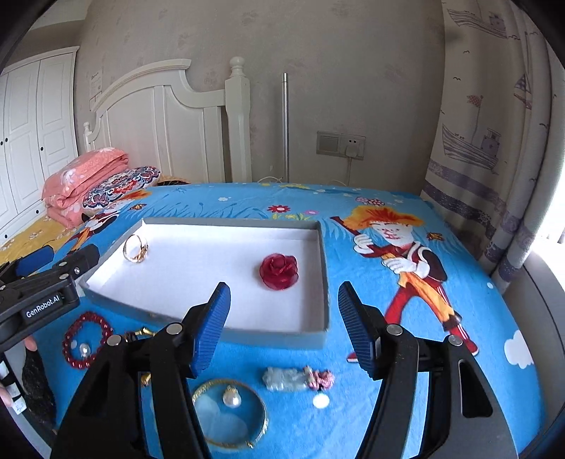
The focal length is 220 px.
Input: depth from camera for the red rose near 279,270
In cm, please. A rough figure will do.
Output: 23
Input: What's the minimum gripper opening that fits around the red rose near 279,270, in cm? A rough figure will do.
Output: 4
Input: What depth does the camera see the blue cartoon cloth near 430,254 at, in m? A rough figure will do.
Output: 0.28
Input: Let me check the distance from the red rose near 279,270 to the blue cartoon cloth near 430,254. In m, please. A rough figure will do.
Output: 0.24
